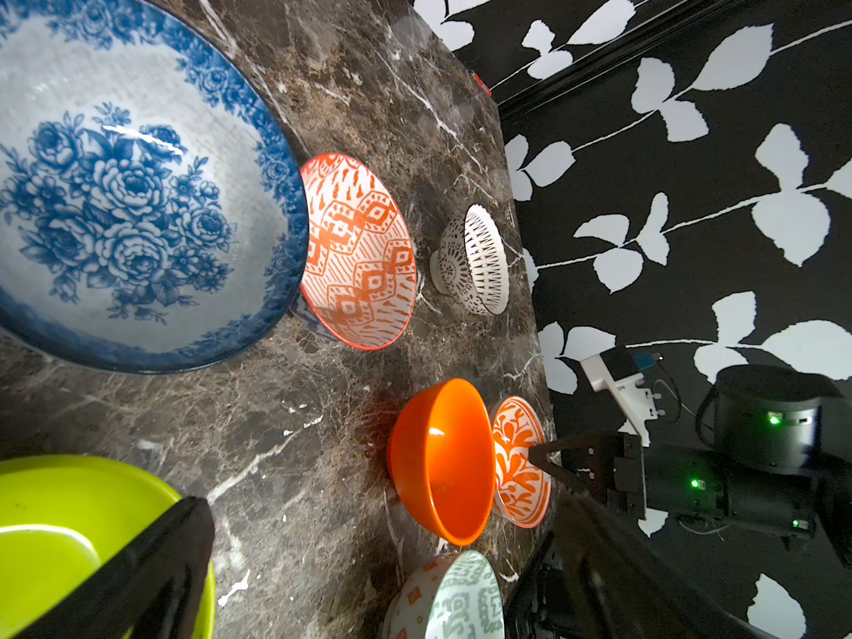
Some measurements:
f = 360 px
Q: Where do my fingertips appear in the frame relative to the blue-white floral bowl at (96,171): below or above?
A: below
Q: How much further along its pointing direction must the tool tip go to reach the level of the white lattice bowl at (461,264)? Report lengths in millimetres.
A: 260 mm
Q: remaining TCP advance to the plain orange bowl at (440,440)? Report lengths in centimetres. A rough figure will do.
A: 18 cm
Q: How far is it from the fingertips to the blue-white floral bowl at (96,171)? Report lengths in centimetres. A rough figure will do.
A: 16 cm
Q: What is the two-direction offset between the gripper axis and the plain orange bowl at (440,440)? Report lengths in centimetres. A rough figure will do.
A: right 5 cm, down 16 cm
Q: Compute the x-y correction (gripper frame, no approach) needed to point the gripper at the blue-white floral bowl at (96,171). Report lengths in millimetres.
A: left 115 mm, up 70 mm
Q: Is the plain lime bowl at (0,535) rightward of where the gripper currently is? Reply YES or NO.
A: NO
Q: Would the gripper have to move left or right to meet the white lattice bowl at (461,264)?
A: right
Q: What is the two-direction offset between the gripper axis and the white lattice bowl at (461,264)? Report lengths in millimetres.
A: right 75 mm, down 30 mm
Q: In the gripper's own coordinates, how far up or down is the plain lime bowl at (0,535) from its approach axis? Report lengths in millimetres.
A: down 29 mm
